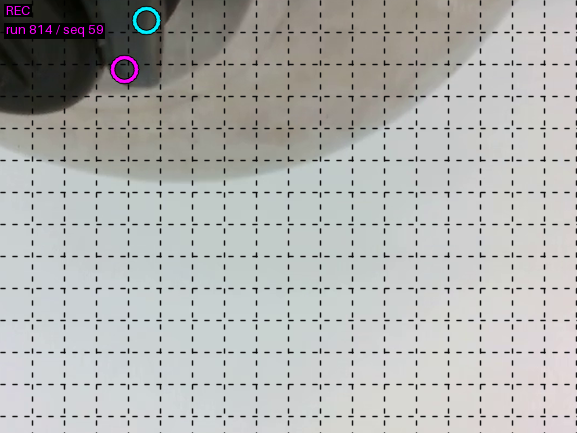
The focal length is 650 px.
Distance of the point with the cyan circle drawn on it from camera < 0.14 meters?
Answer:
Yep
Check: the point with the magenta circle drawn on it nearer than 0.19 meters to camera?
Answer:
Yep
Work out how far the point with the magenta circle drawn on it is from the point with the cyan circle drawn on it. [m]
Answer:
0.017 meters
